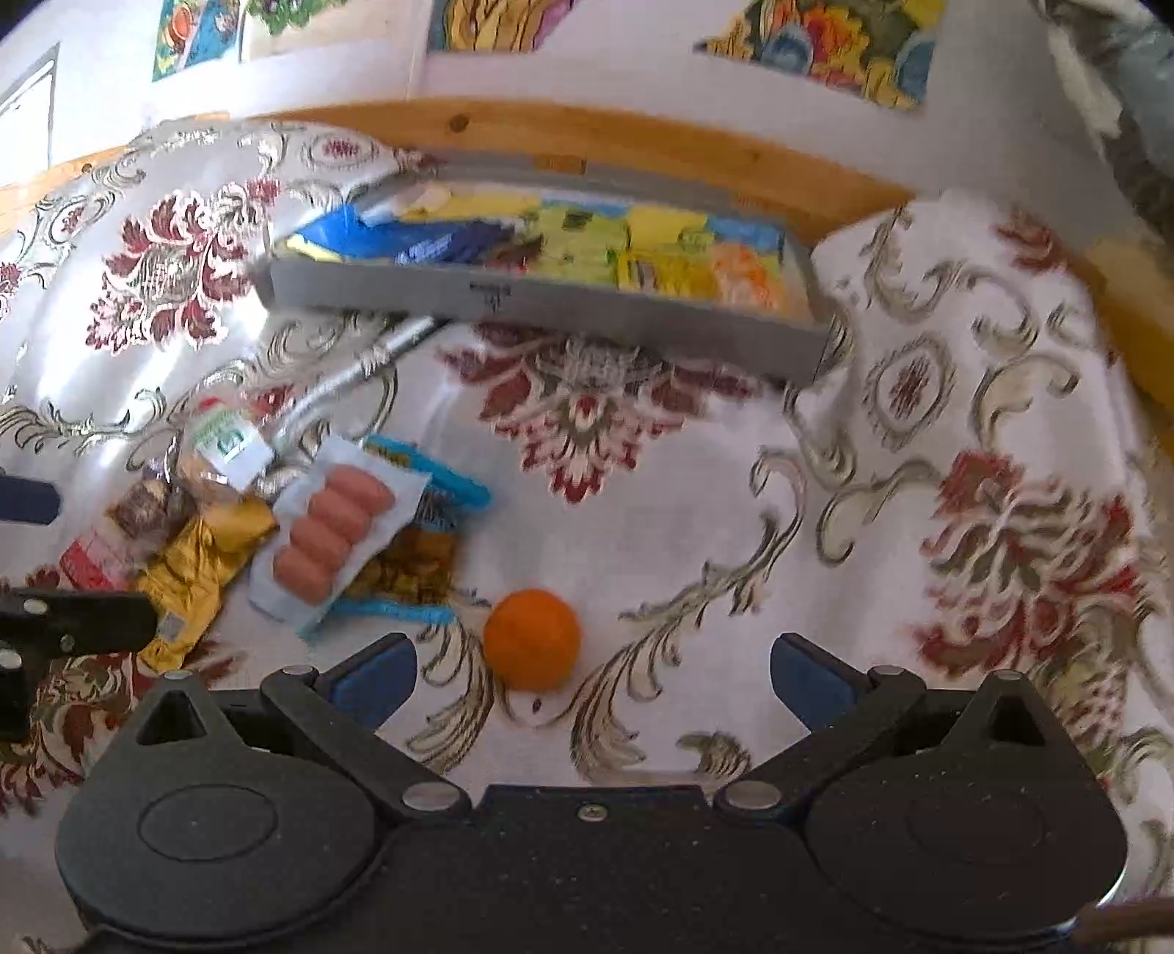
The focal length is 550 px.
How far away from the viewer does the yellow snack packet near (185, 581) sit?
~19.1 cm
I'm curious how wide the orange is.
~3.6 cm
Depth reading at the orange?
~18.7 cm
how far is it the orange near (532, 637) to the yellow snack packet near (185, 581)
~15.9 cm
